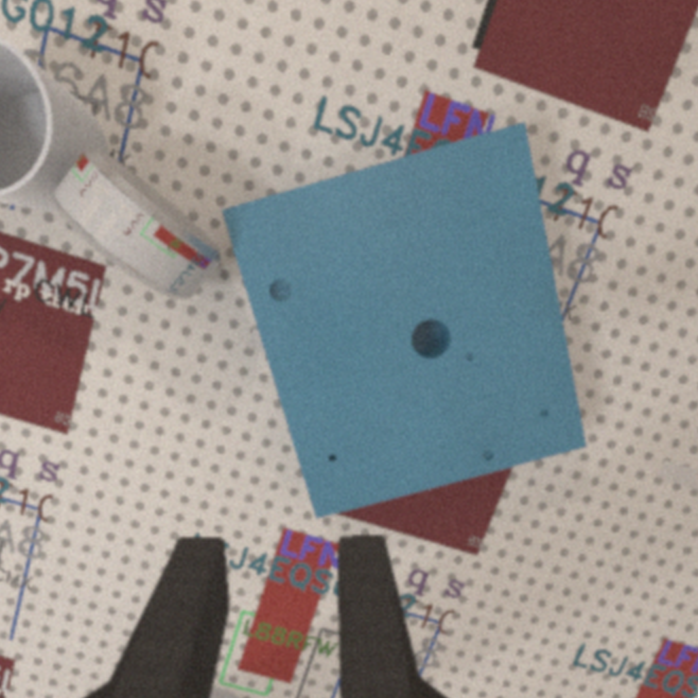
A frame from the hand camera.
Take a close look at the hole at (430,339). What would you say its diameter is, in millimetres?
23
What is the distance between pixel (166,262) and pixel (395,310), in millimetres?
128
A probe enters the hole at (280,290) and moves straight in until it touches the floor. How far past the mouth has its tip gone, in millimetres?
5
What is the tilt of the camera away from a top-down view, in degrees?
7
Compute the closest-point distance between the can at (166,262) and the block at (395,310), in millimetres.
8
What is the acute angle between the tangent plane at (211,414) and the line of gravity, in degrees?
90
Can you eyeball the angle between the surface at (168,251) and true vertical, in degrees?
51
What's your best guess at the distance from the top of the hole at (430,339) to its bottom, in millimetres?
25
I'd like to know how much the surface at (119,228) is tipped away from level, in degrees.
7
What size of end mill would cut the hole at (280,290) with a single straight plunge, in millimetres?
13
